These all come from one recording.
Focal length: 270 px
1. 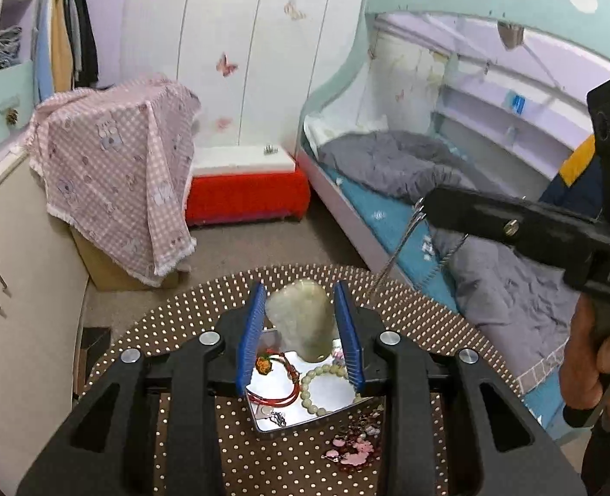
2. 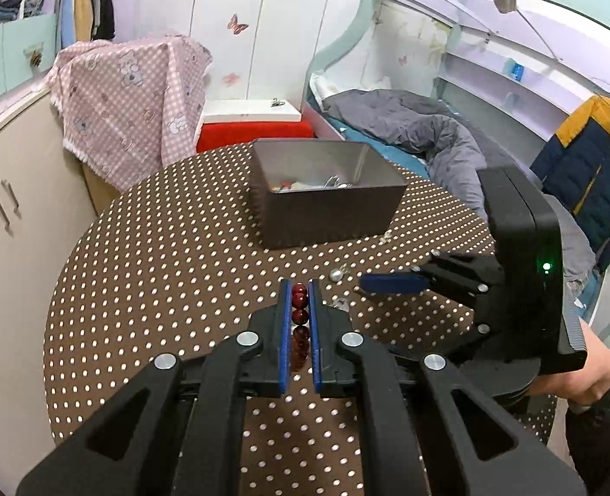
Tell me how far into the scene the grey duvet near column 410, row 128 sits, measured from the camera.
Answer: roughly 112 centimeters
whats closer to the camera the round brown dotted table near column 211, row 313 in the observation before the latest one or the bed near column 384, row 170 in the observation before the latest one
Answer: the round brown dotted table
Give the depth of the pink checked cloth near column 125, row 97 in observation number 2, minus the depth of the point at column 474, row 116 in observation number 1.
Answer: -81 centimeters
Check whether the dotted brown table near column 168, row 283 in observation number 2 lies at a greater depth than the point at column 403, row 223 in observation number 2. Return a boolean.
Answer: false
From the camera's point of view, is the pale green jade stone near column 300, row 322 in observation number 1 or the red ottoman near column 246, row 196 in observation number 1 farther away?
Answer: the red ottoman
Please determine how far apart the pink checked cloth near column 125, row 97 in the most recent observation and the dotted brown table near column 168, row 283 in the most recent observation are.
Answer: roughly 86 centimeters
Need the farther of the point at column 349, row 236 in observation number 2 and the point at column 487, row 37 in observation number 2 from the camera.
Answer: the point at column 487, row 37 in observation number 2
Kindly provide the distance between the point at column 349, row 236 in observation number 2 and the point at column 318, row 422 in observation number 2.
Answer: roughly 18 centimeters
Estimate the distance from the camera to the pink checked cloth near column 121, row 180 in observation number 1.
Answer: roughly 70 centimeters
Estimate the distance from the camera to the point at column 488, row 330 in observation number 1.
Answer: roughly 58 centimeters
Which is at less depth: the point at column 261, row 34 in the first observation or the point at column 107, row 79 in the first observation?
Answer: the point at column 107, row 79 in the first observation
